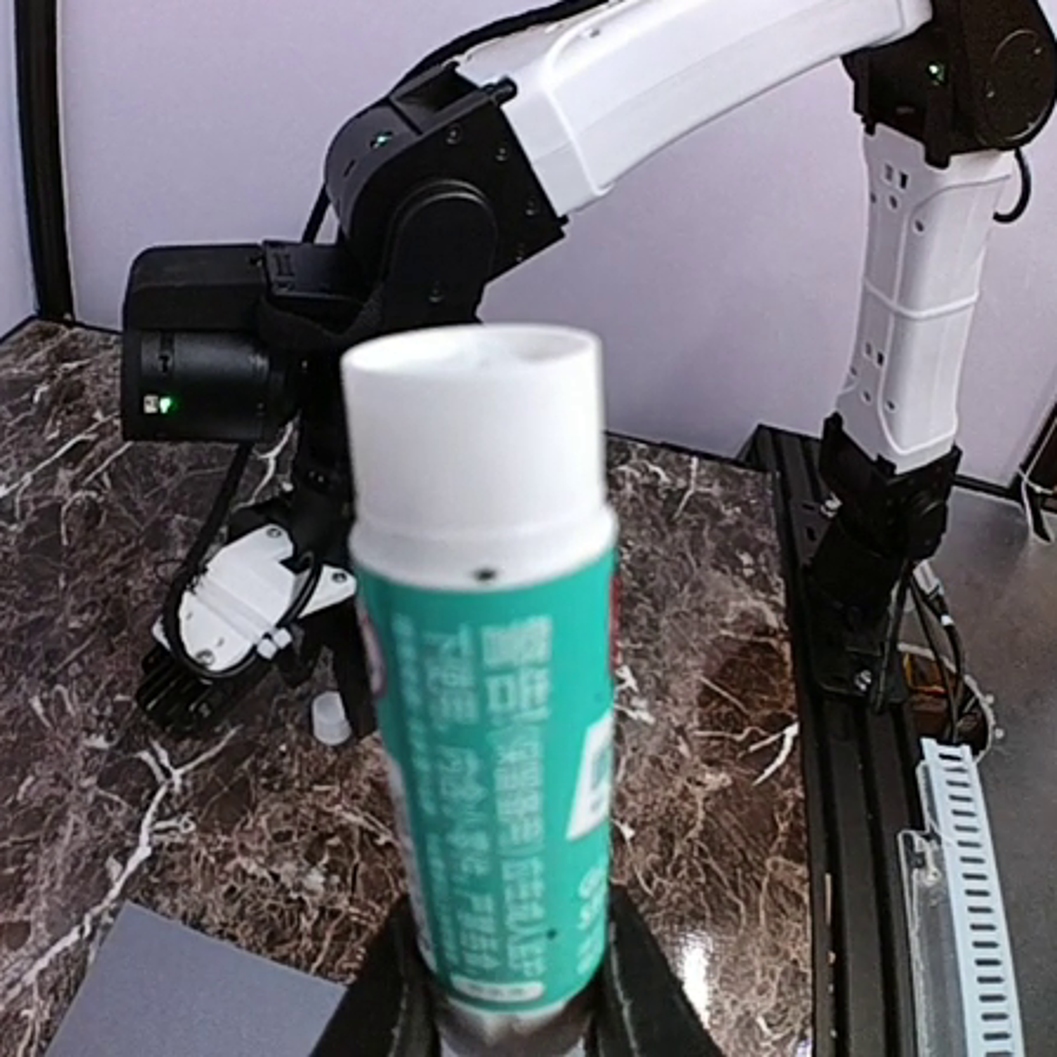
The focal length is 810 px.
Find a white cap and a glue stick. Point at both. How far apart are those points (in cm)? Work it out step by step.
White cap: at (475, 421), depth ~ 4.8 cm
Glue stick: at (484, 532), depth ~ 5.0 cm
Gap across the image ~ 0.7 cm
Depth gap = 5.0 - 4.8 = 0.2 cm
Straight-line distance = sqrt(gap across the image**2 + depth gap**2) = sqrt(0.7**2 + 0.2**2) = 0.7 cm
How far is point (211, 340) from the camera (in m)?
0.265
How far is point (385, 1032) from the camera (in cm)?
6.2
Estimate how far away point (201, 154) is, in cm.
66.2
